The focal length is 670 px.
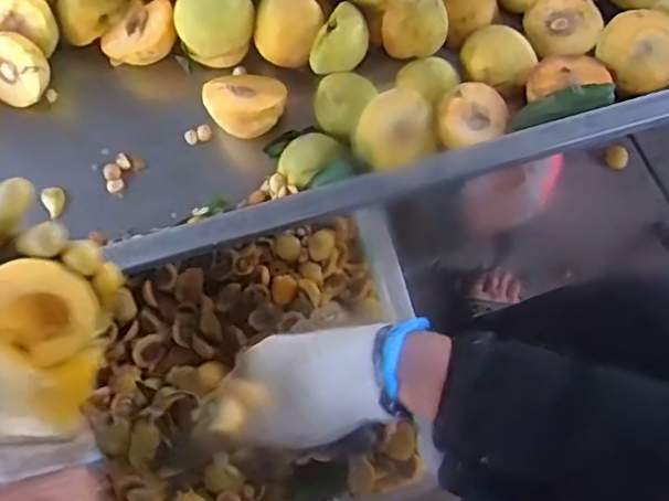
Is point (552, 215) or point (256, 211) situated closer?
point (256, 211)

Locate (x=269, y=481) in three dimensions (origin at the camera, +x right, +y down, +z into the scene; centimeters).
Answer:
(-6.6, 23.8, 68.8)

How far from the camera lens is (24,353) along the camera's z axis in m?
0.368

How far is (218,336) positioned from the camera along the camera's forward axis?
74.5 centimetres

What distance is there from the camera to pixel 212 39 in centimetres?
55.7

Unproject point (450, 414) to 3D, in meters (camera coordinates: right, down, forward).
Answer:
(0.073, 0.103, 0.418)

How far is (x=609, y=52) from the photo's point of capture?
560 millimetres

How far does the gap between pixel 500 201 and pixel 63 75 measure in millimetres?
487

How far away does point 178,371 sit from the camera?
2.364 feet

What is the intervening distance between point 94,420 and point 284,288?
247 millimetres

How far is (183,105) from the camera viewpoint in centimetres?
59.1

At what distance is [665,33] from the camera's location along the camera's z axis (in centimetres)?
54.0

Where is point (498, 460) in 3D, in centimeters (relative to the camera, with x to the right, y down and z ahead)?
(10.0, 12.9, 40.9)

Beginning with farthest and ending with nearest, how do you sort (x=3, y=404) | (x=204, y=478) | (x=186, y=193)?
(x=204, y=478) → (x=186, y=193) → (x=3, y=404)

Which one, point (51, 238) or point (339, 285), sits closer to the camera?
point (51, 238)

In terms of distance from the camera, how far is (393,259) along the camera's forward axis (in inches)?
26.05

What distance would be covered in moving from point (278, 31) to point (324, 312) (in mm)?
328

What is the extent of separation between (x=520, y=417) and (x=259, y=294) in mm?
420

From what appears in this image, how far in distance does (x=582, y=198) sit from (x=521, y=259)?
0.669ft

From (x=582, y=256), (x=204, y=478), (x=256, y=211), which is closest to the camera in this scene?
(x=256, y=211)

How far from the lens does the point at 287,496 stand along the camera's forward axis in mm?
686

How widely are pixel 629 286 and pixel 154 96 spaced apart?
75.4cm

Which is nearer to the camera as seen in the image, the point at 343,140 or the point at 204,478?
the point at 343,140
